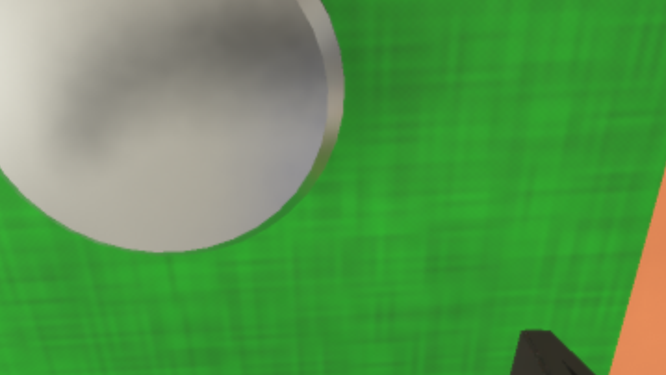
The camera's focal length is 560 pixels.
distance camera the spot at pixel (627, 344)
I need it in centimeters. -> 21.6 cm.
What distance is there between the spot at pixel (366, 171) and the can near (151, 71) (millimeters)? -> 77 mm.
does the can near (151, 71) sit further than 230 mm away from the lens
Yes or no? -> No.
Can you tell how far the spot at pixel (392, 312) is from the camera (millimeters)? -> 198 mm.
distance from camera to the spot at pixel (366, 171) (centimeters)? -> 17.0 cm.
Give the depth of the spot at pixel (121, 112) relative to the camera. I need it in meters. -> 0.117 m.
